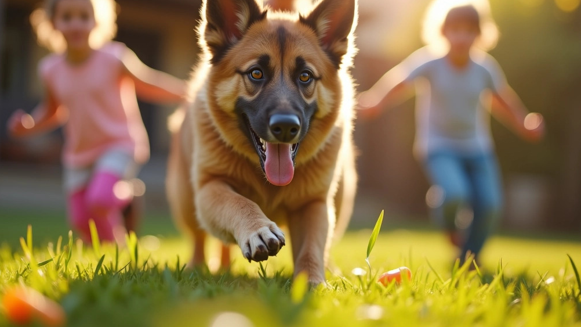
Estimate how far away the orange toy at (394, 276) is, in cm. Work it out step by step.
Edges: (379, 282), (410, 271)
True span ≈ 15.5 cm
Apparent span = √((410 − 379)² + (282 − 271)²) = 33 px
Focal length ≈ 580 px
Depth = focal length × true span ÷ apparent span = 580 × 15.5 ÷ 33 = 272.4 cm
